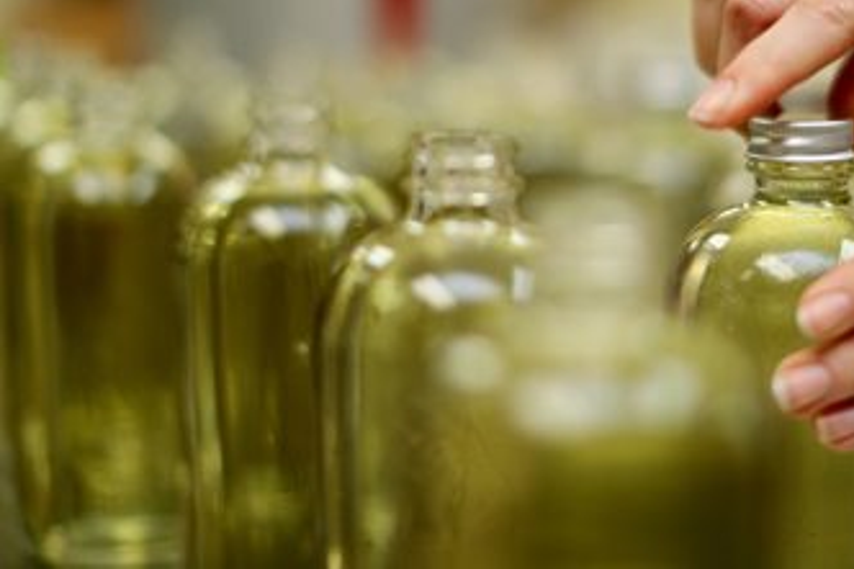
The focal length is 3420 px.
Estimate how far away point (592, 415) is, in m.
0.652
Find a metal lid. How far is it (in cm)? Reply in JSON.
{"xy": [801, 140], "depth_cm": 80.1}
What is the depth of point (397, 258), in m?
0.799
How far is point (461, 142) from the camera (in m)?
0.803
